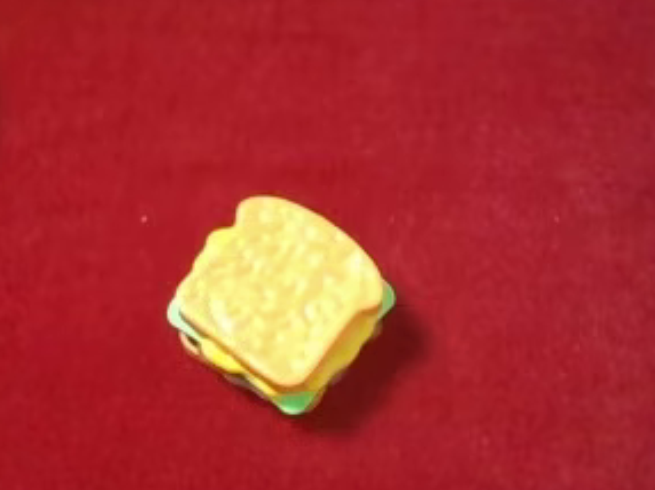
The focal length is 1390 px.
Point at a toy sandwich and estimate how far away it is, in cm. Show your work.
Position in the image: (280, 303)
Edge pixels: (205, 250), (358, 354)
Apparent span = √((358 − 205)² + (354 − 250)²) = 185 px
True span ≈ 5.5 cm
Depth = focal length × true span / apparent span = 1390 × 5.5 / 185 = 41.3 cm
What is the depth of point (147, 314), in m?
0.441
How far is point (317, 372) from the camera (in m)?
0.406
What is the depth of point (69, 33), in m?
0.491
